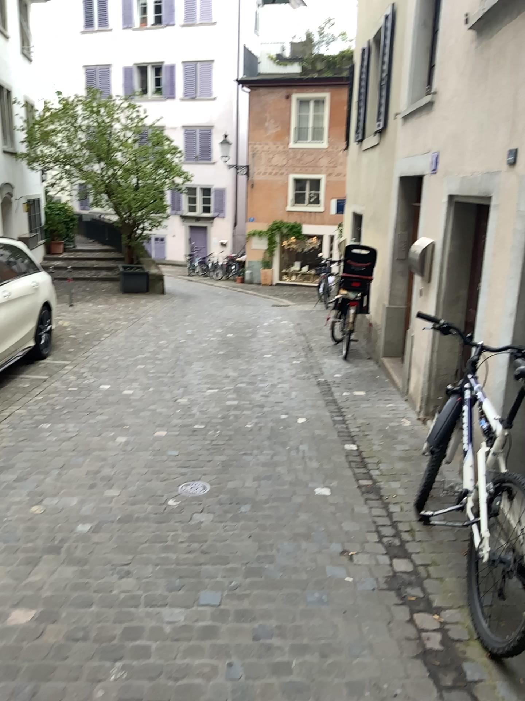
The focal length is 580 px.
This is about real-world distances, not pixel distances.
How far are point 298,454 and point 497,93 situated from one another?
2.60 metres

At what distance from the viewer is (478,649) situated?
2148mm

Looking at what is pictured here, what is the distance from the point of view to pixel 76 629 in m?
2.23

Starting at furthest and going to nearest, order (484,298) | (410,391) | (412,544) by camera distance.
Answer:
(410,391)
(484,298)
(412,544)

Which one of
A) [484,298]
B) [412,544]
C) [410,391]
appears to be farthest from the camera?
[410,391]

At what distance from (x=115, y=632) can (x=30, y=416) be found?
2825 mm

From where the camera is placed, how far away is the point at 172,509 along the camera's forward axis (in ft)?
10.5

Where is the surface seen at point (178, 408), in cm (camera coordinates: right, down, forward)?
(-72, 56, 498)

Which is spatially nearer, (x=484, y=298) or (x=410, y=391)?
(x=484, y=298)

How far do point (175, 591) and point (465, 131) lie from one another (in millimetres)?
3145

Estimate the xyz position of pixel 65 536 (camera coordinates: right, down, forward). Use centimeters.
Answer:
(-98, 97, 291)

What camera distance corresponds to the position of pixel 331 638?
7.21 feet

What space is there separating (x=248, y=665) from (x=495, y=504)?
3.98 feet

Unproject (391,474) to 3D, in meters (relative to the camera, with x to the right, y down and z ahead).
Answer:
(0.82, 0.83, 3.69)

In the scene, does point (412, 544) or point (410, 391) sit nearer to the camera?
point (412, 544)

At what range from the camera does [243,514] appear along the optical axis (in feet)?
10.4

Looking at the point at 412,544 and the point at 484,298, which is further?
the point at 484,298

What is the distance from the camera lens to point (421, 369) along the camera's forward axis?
4805 mm

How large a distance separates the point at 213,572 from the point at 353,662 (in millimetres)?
779

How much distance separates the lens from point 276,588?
8.20 feet

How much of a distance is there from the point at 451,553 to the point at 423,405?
2079mm

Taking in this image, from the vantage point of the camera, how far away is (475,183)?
3.61 meters

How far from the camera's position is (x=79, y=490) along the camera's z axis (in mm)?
3424
